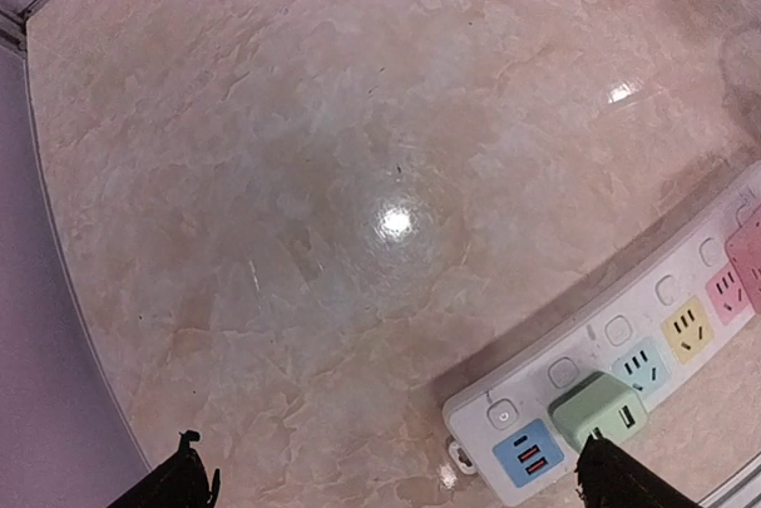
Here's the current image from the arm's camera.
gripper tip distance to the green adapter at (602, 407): 143 millimetres
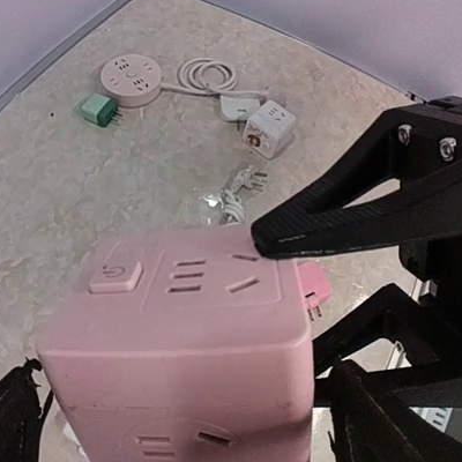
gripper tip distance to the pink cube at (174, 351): 26 millimetres
